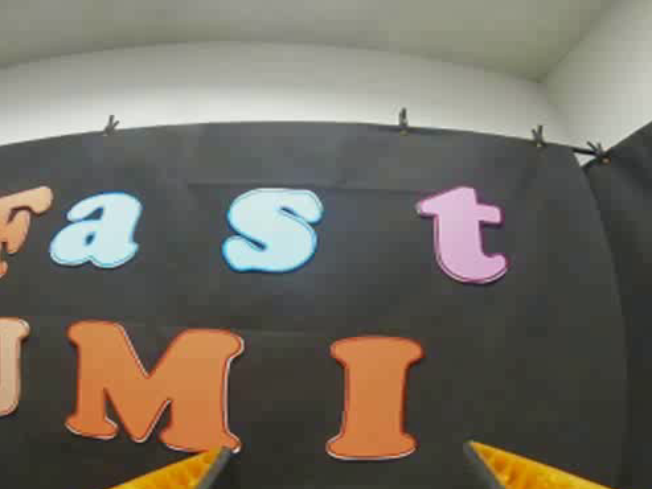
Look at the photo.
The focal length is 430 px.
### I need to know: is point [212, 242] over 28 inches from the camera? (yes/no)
yes

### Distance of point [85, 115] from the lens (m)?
approx. 2.077 metres

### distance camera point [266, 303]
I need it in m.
approx. 0.876 metres

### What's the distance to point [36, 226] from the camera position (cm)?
approx. 97.4 centimetres

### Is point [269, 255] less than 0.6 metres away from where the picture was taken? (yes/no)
no

